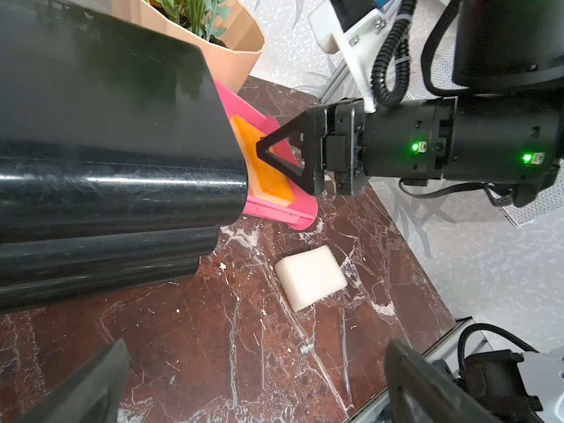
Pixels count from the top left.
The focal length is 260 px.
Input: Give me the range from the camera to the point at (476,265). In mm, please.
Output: 654
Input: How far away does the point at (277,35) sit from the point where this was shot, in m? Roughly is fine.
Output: 0.68
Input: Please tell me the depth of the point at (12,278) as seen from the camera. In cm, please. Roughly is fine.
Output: 15
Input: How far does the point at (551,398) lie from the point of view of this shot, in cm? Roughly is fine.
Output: 31
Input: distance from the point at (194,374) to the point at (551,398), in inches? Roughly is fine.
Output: 15
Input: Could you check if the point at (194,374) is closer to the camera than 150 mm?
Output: No.
